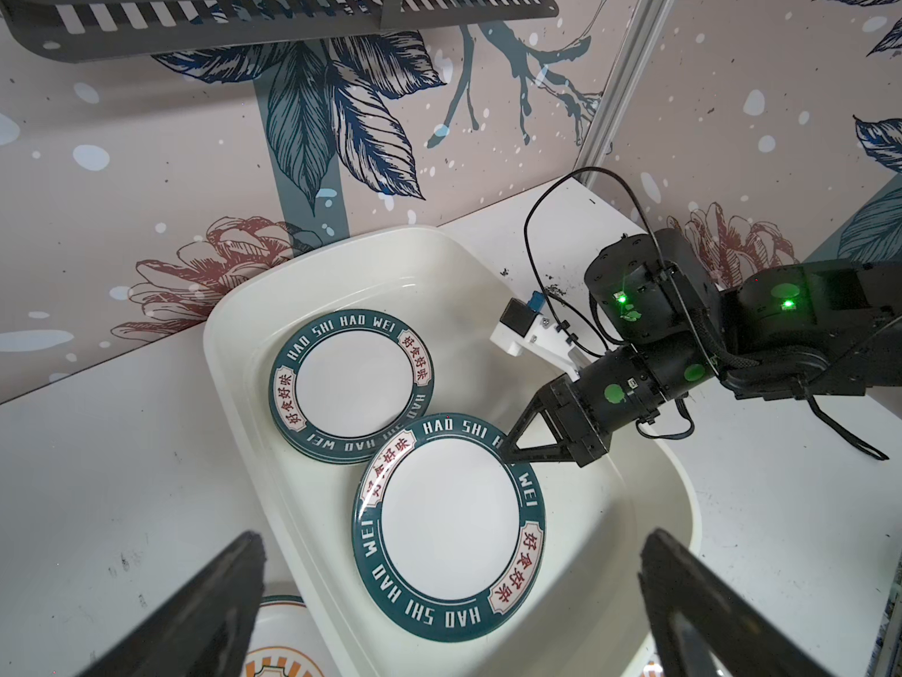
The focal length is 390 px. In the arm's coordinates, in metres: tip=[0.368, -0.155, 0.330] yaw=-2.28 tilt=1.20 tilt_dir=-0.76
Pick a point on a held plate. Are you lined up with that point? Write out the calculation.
Held plate: pixel (449, 528)
Where the gripper would land if lowered vertically: (403, 649)
Gap right in the picture ≈ 0.039 m
Gap up in the picture ≈ 0.089 m
Picture right, in the arm's axes = (cos(yaw), sin(yaw)) = (cos(-2.28), sin(-2.28)) = (-0.651, -0.759)
Picture up, in the arm's axes = (-sin(yaw), cos(yaw)) = (0.759, -0.651)
Move = gap right × picture right + gap up × picture up = 0.039 × (-0.651, -0.759) + 0.089 × (0.759, -0.651) = (0.042, -0.088) m
New position = tip + move = (0.368, -0.155) + (0.042, -0.088) = (0.410, -0.243) m
Distance to move = √(0.042² + (-0.088)²) = 0.098 m
Lined up (within 0.02 m)? 0.098 ≥ 0.02, so no
